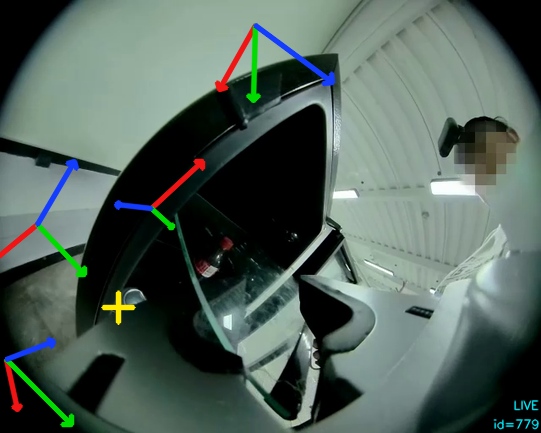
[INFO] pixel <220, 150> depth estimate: 5.8 cm.
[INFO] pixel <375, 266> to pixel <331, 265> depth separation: 286.2 cm.
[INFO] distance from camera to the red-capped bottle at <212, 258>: 24.5 cm.
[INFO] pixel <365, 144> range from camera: 152.5 cm.
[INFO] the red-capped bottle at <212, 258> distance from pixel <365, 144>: 232.2 cm.
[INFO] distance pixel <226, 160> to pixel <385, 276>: 532.3 cm.
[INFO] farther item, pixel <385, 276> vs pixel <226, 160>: Pixel <385, 276>.
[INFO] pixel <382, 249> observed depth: 267.9 cm.
